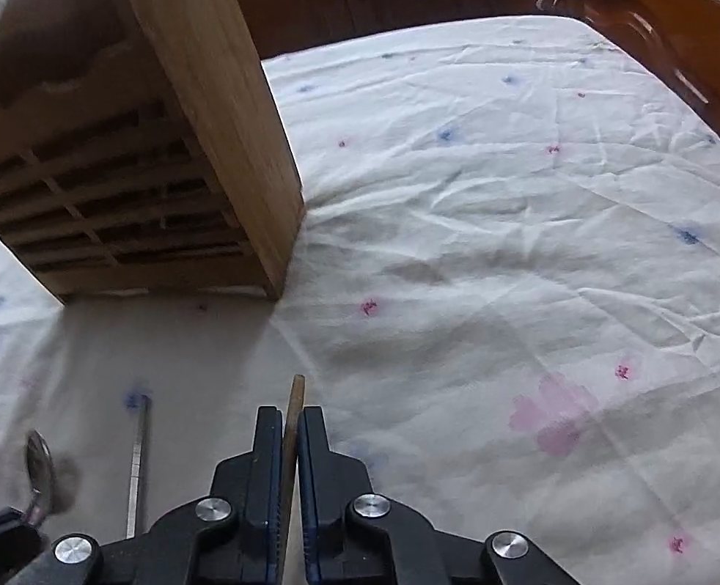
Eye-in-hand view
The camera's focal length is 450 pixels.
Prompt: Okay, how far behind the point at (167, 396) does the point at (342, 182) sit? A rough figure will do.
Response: 61 mm

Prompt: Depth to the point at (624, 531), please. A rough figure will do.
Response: 104 mm

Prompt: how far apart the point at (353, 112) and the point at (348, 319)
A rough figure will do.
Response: 157 mm

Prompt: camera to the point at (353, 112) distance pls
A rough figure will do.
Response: 269 mm

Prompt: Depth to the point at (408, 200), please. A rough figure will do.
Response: 206 mm

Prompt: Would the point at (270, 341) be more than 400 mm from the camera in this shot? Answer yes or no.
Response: no

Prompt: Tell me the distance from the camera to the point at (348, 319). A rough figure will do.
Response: 171 mm

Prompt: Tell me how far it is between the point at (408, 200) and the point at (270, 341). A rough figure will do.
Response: 91 mm

